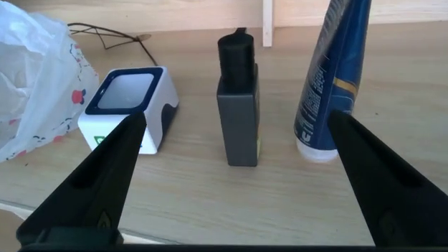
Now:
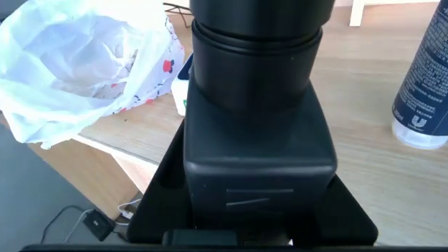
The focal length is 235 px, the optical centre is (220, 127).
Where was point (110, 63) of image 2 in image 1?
[9, 94]
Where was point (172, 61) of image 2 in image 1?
[83, 91]
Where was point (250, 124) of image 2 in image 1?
moved
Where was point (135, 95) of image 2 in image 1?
[35, 135]
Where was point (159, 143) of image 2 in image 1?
hidden
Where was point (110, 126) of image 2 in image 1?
[5, 173]
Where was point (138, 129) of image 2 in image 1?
[43, 173]
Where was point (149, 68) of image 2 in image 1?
[51, 102]
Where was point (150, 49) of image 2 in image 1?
[51, 81]
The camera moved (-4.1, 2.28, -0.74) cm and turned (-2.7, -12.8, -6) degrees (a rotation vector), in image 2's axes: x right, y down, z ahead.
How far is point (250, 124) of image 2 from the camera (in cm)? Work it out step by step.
In image 1: it moved, so can't triangulate
Depth by eye: about 6.6 cm
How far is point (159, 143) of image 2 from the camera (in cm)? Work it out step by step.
In image 1: hidden, so can't triangulate
Depth by eye: about 35.4 cm
